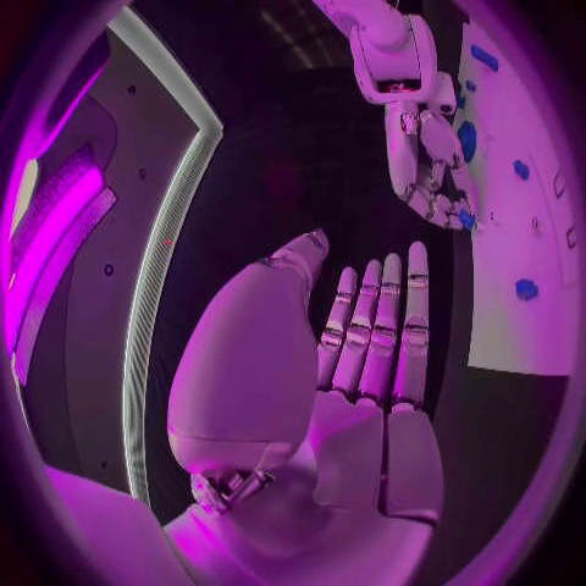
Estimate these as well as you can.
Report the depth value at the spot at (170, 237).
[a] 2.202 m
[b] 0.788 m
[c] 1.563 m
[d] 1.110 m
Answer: b
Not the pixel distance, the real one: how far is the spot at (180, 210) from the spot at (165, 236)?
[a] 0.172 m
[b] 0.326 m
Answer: a
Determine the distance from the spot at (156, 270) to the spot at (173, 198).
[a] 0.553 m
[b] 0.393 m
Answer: b
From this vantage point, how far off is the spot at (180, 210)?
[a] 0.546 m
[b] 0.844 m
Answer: b
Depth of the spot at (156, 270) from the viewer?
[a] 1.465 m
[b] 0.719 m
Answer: b
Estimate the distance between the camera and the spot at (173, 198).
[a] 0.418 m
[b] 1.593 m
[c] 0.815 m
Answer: c
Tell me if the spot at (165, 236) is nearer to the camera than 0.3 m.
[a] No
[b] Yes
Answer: a
